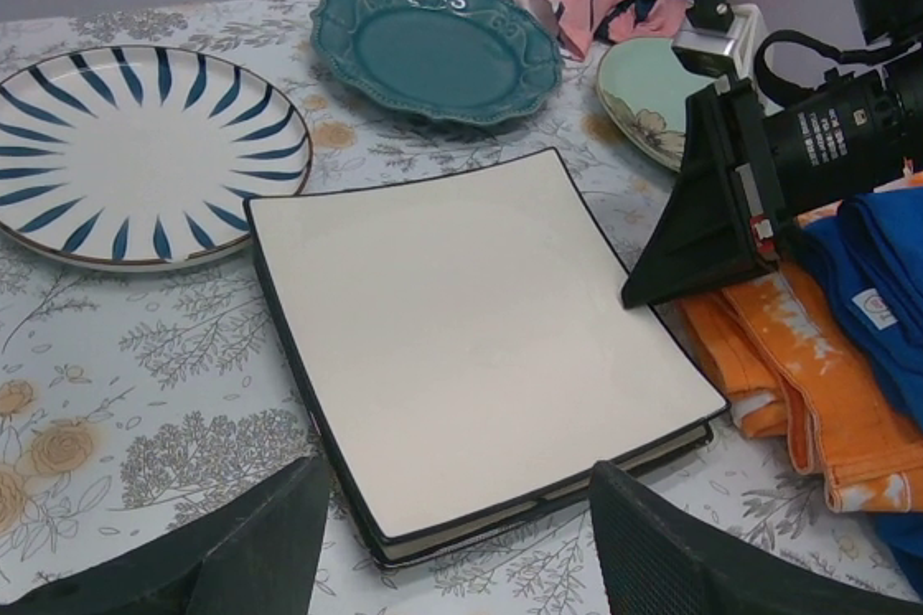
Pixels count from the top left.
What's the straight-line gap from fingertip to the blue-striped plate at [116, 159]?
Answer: 37.3 centimeters
